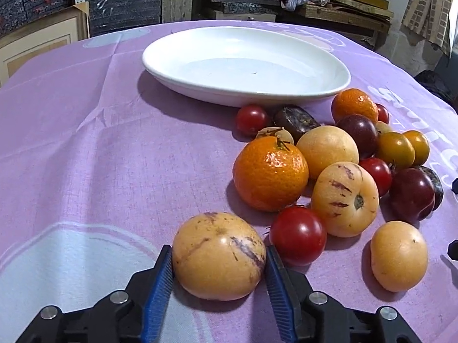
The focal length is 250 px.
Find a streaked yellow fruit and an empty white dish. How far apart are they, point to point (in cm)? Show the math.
Streaked yellow fruit: at (218, 256), depth ≈ 9.8 cm
Empty white dish: at (246, 66), depth ≈ 29.8 cm
Gap in the image plane ≈ 19.5 cm
Depth gap = 29.8 − 9.8 = 20.0 cm
Distance = √(gap in the image plane² + depth gap²) = √(19.5² + 20.0²) = 27.9 cm
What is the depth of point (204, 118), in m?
0.221
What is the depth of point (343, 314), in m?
0.063
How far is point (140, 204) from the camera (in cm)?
15.5
